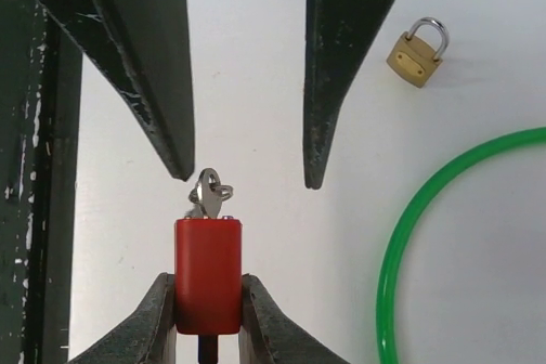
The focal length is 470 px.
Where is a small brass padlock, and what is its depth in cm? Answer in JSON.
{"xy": [414, 60], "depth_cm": 35.7}
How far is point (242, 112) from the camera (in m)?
0.37
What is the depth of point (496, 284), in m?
0.33
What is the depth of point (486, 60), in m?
0.39
